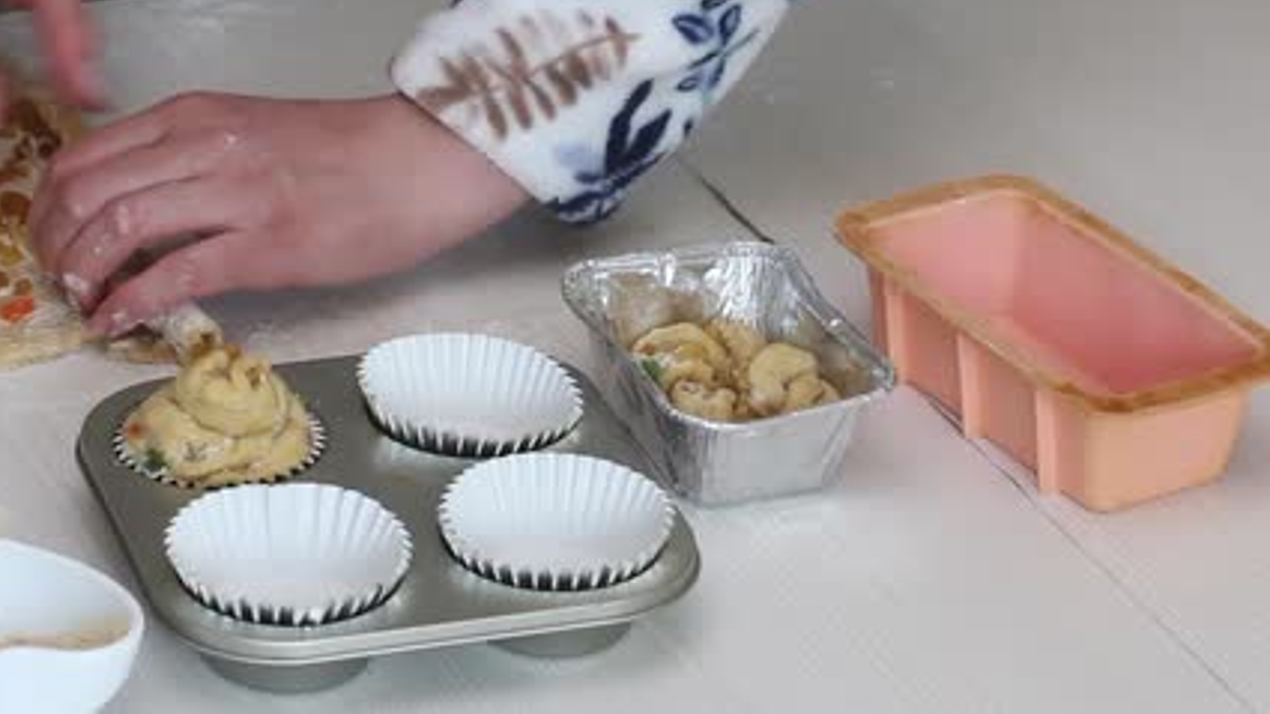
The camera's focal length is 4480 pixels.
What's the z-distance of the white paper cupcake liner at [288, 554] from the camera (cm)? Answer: About 142.0 cm.
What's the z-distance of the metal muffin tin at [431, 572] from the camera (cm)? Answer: About 141.1 cm.
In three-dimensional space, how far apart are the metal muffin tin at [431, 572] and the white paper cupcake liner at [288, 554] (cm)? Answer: It's about 4.7 cm.
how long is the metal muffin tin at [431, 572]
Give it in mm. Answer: That's around 184 mm.
